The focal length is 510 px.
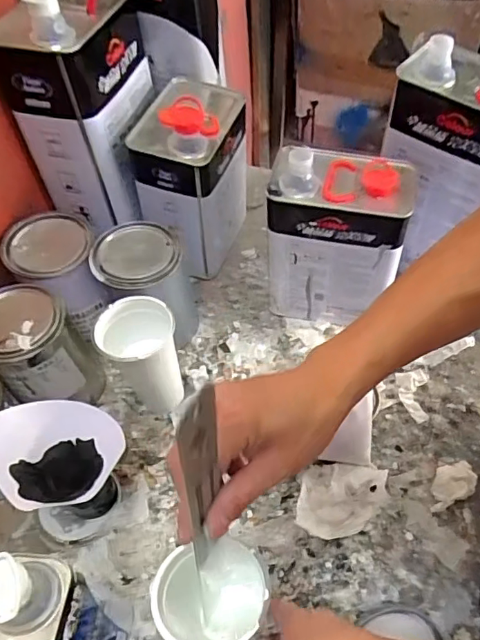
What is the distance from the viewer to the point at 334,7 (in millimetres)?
969

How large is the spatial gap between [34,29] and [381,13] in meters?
0.615

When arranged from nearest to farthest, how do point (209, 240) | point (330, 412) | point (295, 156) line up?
point (330, 412)
point (295, 156)
point (209, 240)

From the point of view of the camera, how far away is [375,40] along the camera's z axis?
3.288 feet

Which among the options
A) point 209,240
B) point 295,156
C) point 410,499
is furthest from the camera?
point 209,240

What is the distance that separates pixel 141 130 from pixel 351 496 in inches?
20.08

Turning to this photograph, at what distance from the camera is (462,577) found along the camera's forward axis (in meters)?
0.478

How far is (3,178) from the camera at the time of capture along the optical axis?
67.3 cm

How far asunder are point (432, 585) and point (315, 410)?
0.320 m

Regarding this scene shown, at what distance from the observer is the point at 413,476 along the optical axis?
55.2cm

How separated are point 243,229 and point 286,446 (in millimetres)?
604

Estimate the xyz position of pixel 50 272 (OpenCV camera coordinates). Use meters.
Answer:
(-0.216, -0.047, 0.640)

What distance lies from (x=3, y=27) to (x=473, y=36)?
74.4cm

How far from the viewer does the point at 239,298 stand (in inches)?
29.72

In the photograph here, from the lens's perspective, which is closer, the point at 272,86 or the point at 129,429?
the point at 129,429

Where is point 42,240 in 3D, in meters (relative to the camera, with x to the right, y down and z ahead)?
(-0.232, -0.086, 0.670)

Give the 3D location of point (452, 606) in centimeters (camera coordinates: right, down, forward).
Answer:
(22.2, 29.8, 46.2)

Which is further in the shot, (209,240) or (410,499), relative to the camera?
(209,240)

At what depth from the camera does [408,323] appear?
338 mm

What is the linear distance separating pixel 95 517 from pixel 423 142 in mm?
576

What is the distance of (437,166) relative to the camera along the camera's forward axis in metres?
0.641

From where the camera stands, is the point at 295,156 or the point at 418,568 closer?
the point at 418,568

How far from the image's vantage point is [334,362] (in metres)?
0.329
